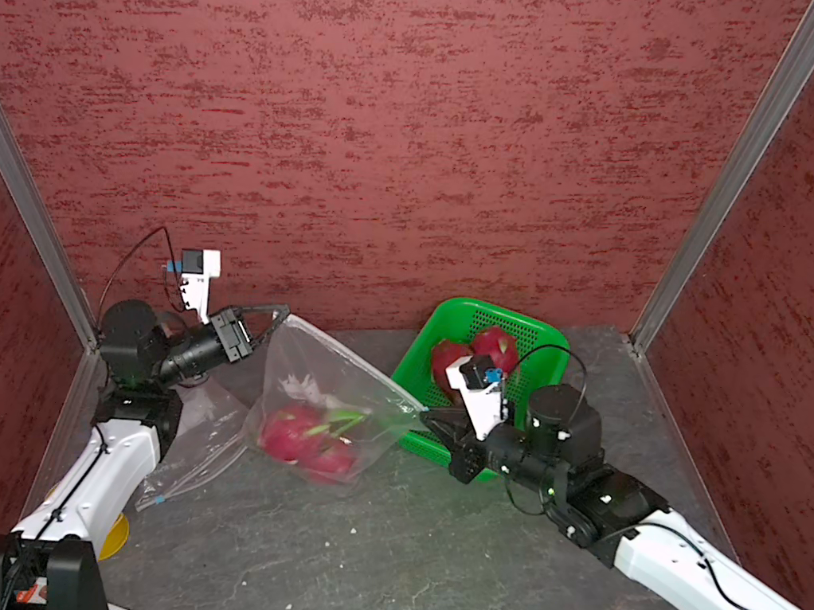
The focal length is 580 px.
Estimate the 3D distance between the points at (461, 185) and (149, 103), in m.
0.518
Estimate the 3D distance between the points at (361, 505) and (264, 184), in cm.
57.5
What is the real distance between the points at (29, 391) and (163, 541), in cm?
38.5
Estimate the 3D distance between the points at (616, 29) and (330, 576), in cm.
89.7
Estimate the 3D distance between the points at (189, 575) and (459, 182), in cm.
78.2
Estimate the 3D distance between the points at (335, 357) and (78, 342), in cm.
75.0
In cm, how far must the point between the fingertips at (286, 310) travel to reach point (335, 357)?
8.8
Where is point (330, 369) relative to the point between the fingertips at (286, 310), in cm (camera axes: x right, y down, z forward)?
5.6, 7.5, 1.5
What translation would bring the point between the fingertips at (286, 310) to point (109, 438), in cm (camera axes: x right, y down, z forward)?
-16.5, 15.1, -15.4
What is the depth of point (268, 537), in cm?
94.5
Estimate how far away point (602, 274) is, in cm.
114.6
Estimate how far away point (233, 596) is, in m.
0.883
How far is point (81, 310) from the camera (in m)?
1.198
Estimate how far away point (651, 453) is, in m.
1.059
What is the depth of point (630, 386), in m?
1.162
